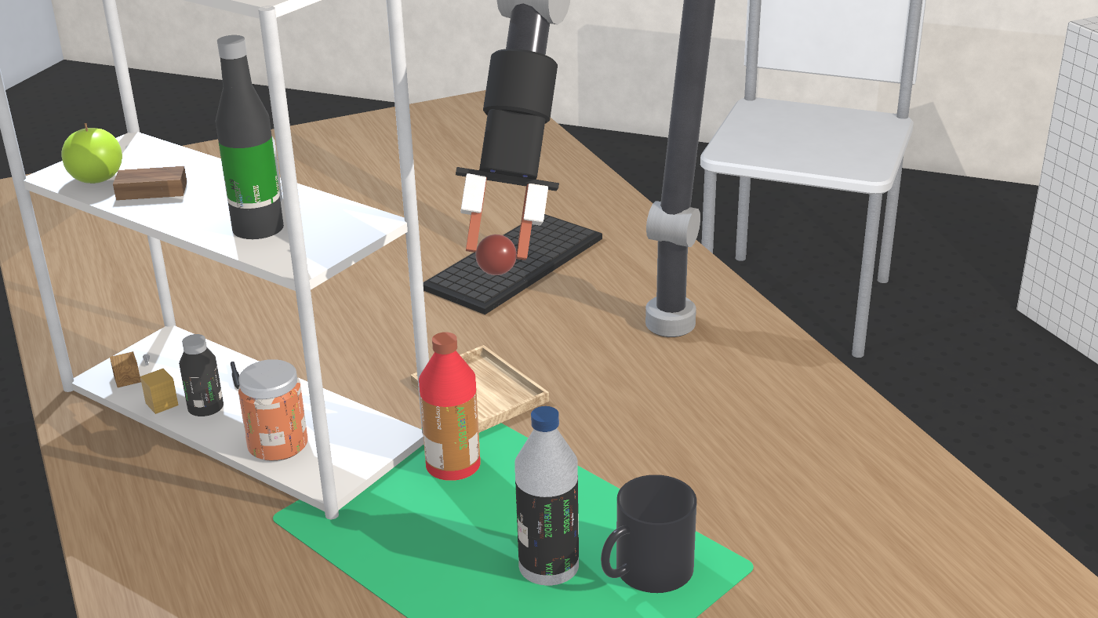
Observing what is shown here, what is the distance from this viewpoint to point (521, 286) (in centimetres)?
211.2

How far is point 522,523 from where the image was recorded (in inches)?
59.55

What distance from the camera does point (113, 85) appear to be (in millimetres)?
4892

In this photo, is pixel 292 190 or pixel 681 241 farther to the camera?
pixel 681 241

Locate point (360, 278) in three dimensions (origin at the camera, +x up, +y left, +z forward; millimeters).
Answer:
(48, 299, 2163)

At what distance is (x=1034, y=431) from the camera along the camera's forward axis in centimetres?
298.5

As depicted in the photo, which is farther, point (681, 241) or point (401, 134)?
point (681, 241)

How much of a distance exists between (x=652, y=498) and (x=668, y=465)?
6.59 inches

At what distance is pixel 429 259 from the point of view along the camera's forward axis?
7.266ft

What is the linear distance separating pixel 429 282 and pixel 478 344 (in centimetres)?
18.1

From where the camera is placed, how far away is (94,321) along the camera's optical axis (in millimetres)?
2065

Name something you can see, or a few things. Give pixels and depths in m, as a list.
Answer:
- keyboard (499,289): 2.090 m
- mug (649,543): 1.492 m

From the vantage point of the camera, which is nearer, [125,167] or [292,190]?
[292,190]

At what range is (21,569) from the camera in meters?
2.662

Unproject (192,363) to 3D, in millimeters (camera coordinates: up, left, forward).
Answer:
(-71, 466, 1782)

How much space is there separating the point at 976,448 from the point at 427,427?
165.4cm

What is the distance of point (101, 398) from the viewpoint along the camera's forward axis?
1.865m

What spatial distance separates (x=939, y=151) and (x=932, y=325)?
2.996 ft
